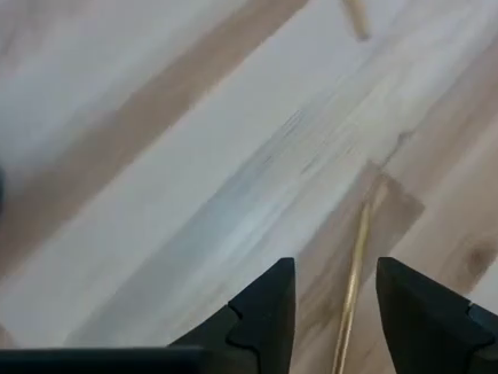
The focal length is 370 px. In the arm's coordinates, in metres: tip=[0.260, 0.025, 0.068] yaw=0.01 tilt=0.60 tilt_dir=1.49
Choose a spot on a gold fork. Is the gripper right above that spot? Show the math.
Gold fork: pixel (353, 269)
Going straight down, the gripper lands at: (313, 288)
Error right in the image: about 0.020 m
Error up in the image: about 0.009 m
Image right, in the arm's axes = (cos(yaw), sin(yaw)) = (cos(0.01), sin(0.01)) = (1.000, 0.010)
Image up, in the arm's axes = (-sin(yaw), cos(yaw)) = (-0.010, 1.000)
Move = error right * image right + error up * image up = 0.020 * (1.000, 0.010) + 0.009 * (-0.010, 1.000) = (0.020, 0.009) m
Target = tip + move = (0.260, 0.025) + (0.020, 0.009) = (0.280, 0.034) m
Distance to move = sqrt(0.020^2 + 0.009^2) = 0.022 m
Lined up (within 0.02 m)? 0.022 >= 0.02, so no
